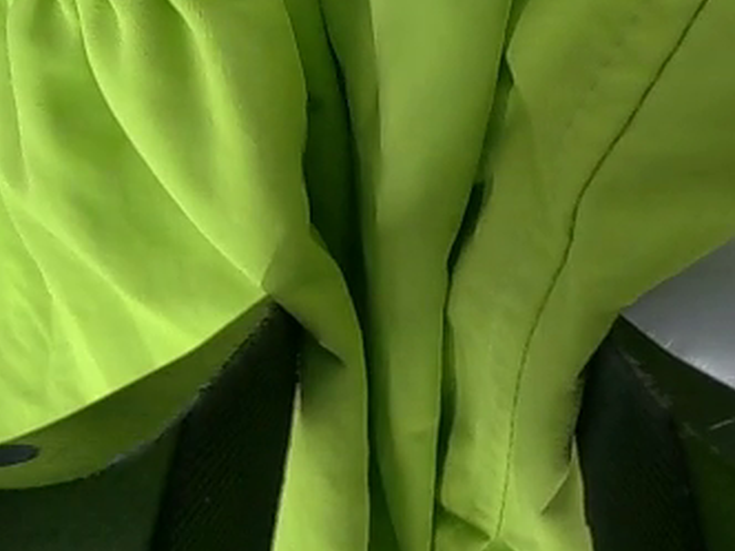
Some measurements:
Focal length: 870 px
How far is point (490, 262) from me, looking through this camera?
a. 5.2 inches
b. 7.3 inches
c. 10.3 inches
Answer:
a
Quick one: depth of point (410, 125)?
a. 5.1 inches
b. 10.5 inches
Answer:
a
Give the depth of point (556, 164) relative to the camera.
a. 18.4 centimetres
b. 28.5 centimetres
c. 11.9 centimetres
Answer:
c
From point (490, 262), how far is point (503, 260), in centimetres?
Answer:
0.3 centimetres
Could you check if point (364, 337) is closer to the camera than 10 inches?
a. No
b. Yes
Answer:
b
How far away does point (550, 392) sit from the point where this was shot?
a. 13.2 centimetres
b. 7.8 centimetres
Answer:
a
